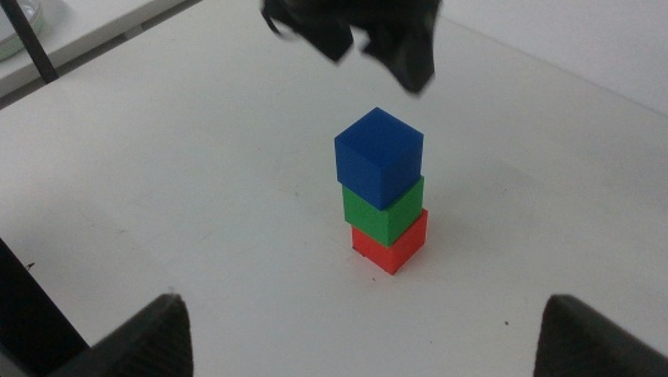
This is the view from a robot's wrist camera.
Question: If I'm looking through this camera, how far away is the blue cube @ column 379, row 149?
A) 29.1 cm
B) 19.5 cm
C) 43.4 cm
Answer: C

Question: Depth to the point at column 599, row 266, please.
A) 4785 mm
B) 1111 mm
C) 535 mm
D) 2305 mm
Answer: C

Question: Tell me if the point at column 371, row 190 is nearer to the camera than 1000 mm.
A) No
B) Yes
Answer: B

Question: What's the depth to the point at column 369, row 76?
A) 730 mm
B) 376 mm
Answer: A

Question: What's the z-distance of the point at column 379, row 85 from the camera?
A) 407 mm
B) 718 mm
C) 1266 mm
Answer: B

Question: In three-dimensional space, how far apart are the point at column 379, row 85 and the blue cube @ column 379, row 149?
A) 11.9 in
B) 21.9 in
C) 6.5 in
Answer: A

